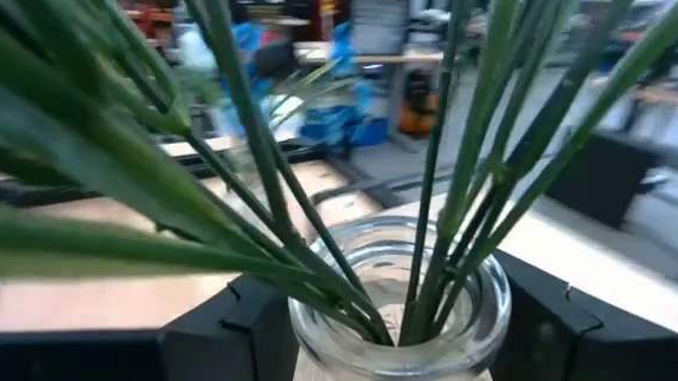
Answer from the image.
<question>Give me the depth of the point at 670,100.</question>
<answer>Approximately 1.93 metres.</answer>
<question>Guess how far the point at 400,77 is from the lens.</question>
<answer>Approximately 3.26 metres.</answer>
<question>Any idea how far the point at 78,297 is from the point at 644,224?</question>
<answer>Approximately 2.96 metres.</answer>
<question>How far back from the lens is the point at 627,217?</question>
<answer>Approximately 2.27 metres.</answer>
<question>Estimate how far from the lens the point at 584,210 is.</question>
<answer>Approximately 2.42 metres.</answer>
